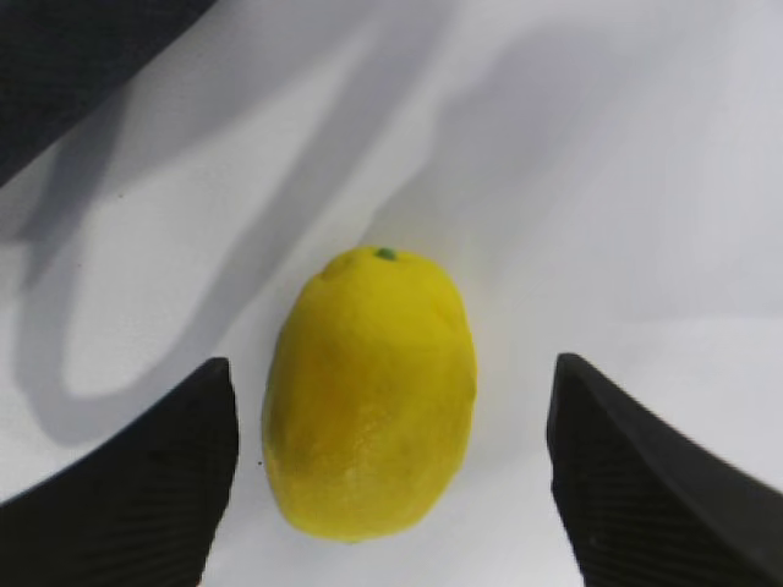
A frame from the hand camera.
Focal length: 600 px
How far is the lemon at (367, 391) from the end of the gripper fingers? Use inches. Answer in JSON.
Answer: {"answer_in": 0.4}
